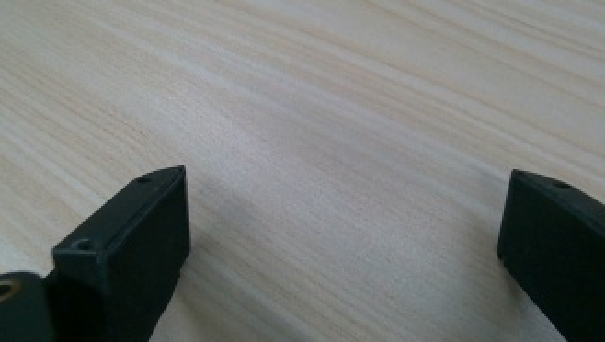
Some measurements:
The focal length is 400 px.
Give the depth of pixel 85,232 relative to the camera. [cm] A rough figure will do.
It's 6 cm away.
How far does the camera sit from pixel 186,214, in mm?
I'd estimate 87 mm.
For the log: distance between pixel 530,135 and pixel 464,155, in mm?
My estimate is 23 mm.
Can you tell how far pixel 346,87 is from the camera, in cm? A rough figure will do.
Estimated at 13 cm.
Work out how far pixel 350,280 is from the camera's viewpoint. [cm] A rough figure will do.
It's roughly 10 cm from the lens.
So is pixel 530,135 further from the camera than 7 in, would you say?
no
